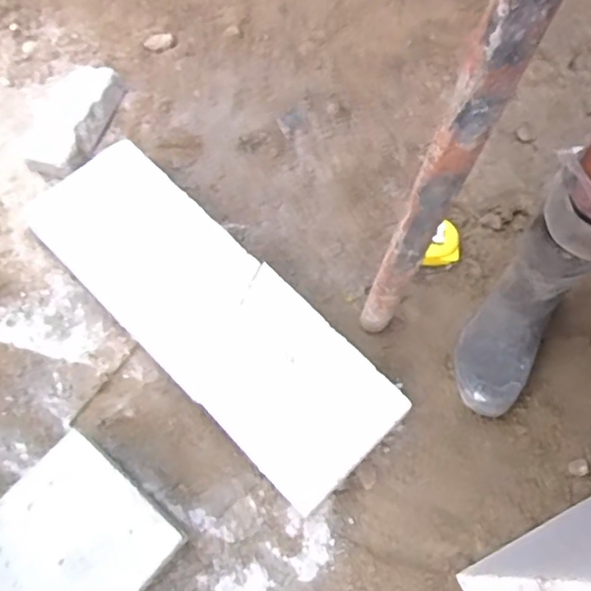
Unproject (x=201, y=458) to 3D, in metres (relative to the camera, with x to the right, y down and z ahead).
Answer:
(-0.132, 0.230, 0.813)

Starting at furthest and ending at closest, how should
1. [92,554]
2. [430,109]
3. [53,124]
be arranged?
[430,109]
[53,124]
[92,554]

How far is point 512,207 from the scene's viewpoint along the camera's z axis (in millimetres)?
964

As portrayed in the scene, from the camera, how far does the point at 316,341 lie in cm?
77.3

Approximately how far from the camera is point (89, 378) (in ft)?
2.722

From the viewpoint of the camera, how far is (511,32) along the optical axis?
371 mm

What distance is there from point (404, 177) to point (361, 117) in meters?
0.140

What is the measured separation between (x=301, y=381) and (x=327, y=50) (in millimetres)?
651

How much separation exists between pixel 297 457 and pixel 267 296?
221mm

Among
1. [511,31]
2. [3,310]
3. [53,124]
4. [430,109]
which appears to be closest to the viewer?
[511,31]

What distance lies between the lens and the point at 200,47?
109.1cm

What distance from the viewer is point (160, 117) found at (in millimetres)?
1018

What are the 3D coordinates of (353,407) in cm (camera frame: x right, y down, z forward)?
(7.5, 14.6, 75.0)

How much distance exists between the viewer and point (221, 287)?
0.818 m

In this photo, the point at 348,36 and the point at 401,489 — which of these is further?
the point at 348,36

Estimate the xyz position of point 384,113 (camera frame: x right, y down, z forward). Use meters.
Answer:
(0.159, -0.326, 1.033)

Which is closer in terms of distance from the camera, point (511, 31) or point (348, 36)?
point (511, 31)

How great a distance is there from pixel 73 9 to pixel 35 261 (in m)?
0.552

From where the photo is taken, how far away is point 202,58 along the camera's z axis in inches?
42.39

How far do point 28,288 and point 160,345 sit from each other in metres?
0.238

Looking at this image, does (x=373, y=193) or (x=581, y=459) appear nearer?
(x=581, y=459)

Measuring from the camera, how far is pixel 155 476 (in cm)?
79.9

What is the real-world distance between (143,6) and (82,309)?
0.630 metres
